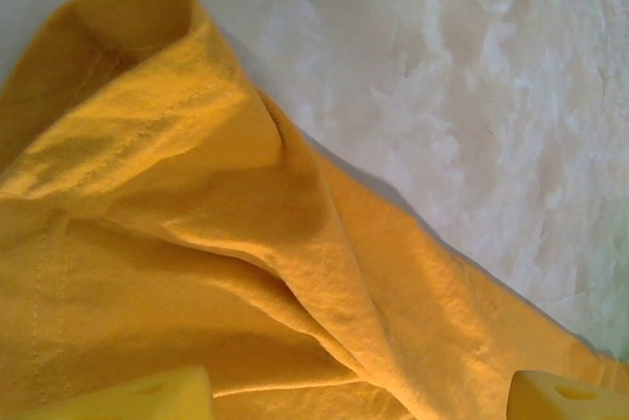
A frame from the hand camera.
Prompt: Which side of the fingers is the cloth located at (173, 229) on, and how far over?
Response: Left: 5.6 cm

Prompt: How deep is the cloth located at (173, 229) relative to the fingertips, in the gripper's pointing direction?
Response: 5.3 cm

